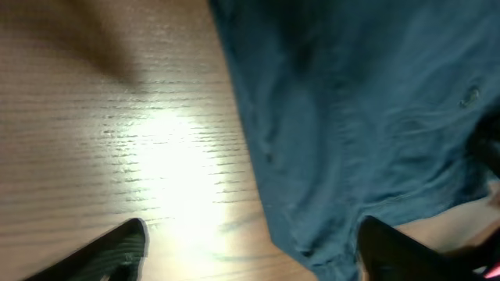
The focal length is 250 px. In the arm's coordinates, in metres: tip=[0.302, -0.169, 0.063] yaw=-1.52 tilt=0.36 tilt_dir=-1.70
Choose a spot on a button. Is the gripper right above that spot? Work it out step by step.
Button: at (473, 94)
Where the gripper would land: (209, 139)
Error right in the picture ≈ 0.211 m
Error up in the picture ≈ 0.010 m
Picture right, in the arm's axes = (cos(yaw), sin(yaw)) = (cos(-1.52), sin(-1.52)) = (0.051, -0.999)
Picture up, in the arm's axes = (-sin(yaw), cos(yaw)) = (0.999, 0.051)
Move = error right × picture right + error up × picture up = 0.211 × (0.051, -0.999) + 0.010 × (0.999, 0.051) = (0.021, -0.210) m
Target = tip + move = (0.302, -0.169) + (0.021, -0.210) = (0.323, -0.379) m
Distance to move = √(0.021² + (-0.210)²) = 0.211 m
Lined up (within 0.02 m)? 0.211 ≥ 0.02, so no
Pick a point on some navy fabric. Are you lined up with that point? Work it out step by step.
Navy fabric: at (365, 76)
Where the gripper would land: (209, 139)
Error right in the picture ≈ 0.099 m
Error up in the picture ≈ 0.033 m
Picture right, in the arm's axes = (cos(yaw), sin(yaw)) = (cos(-1.52), sin(-1.52)) = (0.051, -0.999)
Picture up, in the arm's axes = (-sin(yaw), cos(yaw)) = (0.999, 0.051)
Move = error right × picture right + error up × picture up = 0.099 × (0.051, -0.999) + 0.033 × (0.999, 0.051) = (0.038, -0.097) m
Target = tip + move = (0.302, -0.169) + (0.038, -0.097) = (0.340, -0.266) m
Distance to move = √(0.038² + (-0.097)²) = 0.104 m
Lined up (within 0.02 m)? 0.104 ≥ 0.02, so no
